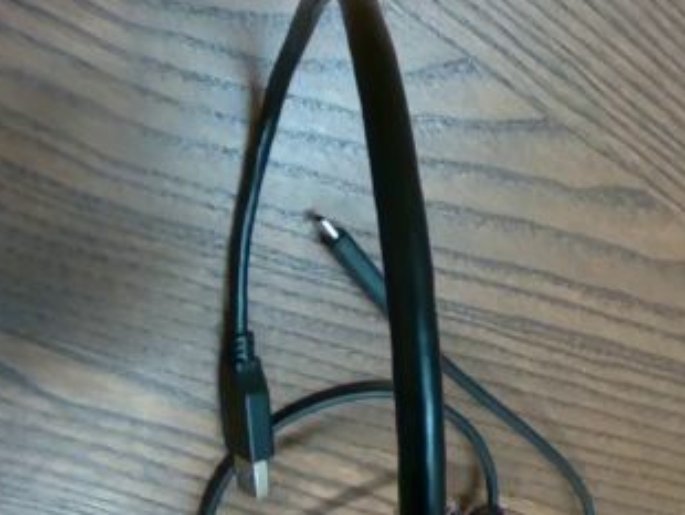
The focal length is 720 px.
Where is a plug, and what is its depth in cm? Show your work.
Location: (246, 421)
Edges: (239, 335), (253, 496)
Apparent size = sqrt((253 - 239)^2 + (496 - 335)^2) = 162 px
Physical size ≈ 4.8 cm
Distance from the camera = focal length * physical size / apparent size = 720 * 4.8 / 162 = 21.3 cm
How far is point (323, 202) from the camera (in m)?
0.202
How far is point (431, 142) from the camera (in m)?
0.209
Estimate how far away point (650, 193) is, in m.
0.247
